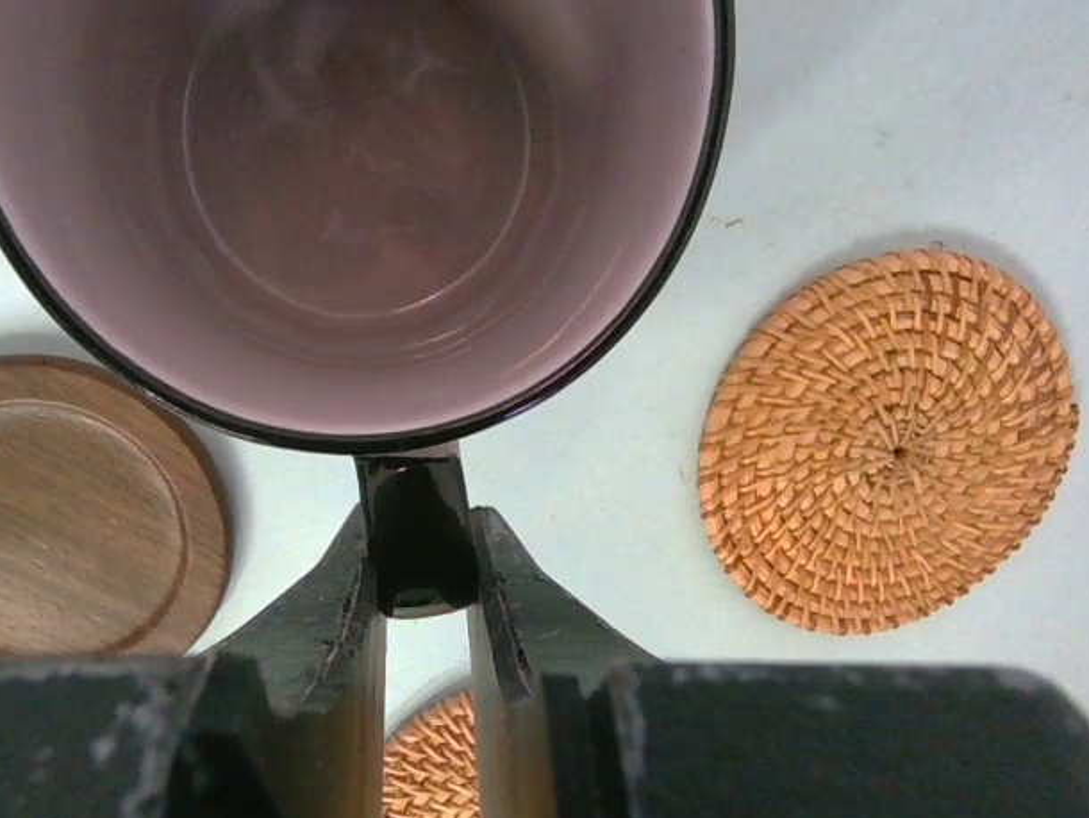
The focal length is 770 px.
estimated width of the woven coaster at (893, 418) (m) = 0.106
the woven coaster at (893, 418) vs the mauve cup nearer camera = mauve cup
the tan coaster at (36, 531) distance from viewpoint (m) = 0.185
